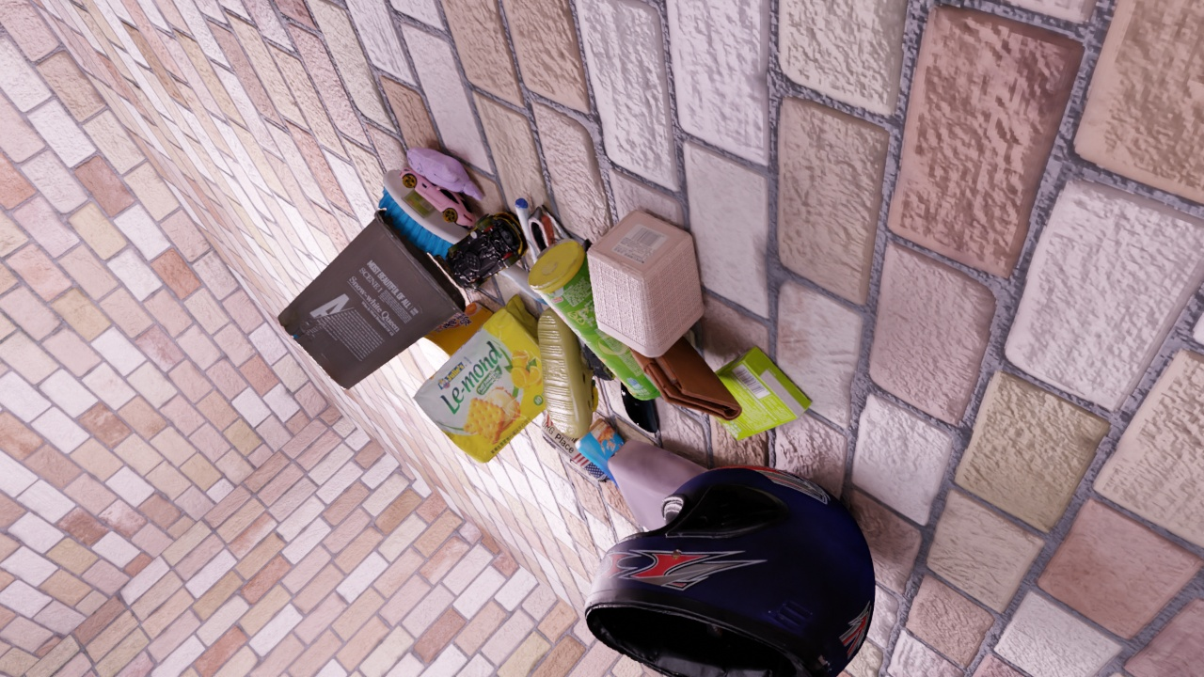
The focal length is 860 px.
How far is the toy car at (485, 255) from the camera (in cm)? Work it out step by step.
Opposite edges: (448, 273), (519, 224)
True size: about 11.4 cm
Apparent size = sqrt((519 - 448)^2 + (273 - 224)^2) = 86 px
Depth = focal length * true size / apparent size = 860 * 11.4 / 86 = 114.0 cm
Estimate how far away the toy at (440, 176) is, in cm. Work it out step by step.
Opposite edges: (406, 157), (482, 192)
True size: about 10.6 cm
Apparent size = sqrt((482 - 406)^2 + (192 - 157)^2) = 84 px
Depth = focal length * true size / apparent size = 860 * 10.6 / 84 = 108.5 cm
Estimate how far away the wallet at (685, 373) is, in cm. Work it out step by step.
Opposite edges: (631, 350), (740, 414)
True size: about 13.4 cm
Apparent size = sqrt((740 - 631)^2 + (414 - 350)^2) = 126 px
Depth = focal length * true size / apparent size = 860 * 13.4 / 126 = 91.5 cm
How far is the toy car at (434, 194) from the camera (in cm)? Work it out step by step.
Opposite edges: (400, 171), (474, 225)
True size: about 12.3 cm
Apparent size = sqrt((474 - 400)^2 + (225 - 171)^2) = 92 px
Depth = focal length * true size / apparent size = 860 * 12.3 / 92 = 115.0 cm
